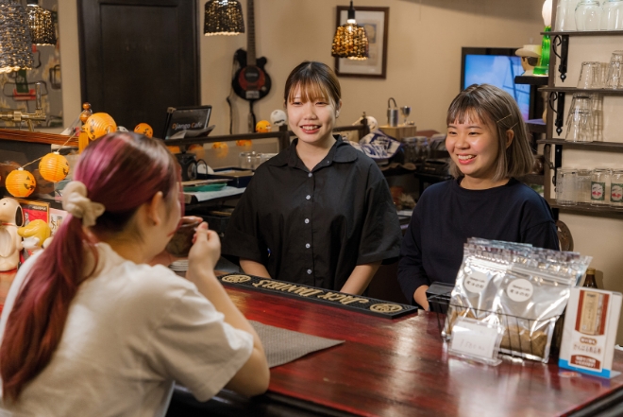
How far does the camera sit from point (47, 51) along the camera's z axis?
5.83 m

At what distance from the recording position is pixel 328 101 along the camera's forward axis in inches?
94.3

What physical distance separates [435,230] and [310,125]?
0.54 m

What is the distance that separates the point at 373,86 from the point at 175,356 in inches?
238

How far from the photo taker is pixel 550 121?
3381mm

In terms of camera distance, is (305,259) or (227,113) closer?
(305,259)

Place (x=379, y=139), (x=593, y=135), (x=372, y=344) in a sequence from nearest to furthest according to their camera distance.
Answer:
(x=372, y=344), (x=593, y=135), (x=379, y=139)

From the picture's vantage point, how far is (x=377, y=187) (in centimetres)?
243

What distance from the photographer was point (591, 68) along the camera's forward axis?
125 inches

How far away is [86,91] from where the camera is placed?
6.04m

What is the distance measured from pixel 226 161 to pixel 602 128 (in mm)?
2184

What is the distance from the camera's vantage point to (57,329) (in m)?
1.21

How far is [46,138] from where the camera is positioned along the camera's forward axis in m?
2.58

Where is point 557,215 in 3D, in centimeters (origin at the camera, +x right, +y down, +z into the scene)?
(114, 3, 345)

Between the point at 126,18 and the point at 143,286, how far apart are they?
5.51m

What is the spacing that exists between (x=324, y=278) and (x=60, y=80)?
4.25 metres

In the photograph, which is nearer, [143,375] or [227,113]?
[143,375]

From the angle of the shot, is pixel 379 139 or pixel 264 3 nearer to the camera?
pixel 379 139

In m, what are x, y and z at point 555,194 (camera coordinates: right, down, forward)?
(1.12, -0.06, 3.40)

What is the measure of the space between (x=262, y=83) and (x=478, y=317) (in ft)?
20.1

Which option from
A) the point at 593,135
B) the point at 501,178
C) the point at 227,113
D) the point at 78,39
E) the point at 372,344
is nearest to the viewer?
the point at 372,344

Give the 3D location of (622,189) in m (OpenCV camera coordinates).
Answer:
(1.32, -0.08, 3.15)

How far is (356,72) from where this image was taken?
7113mm
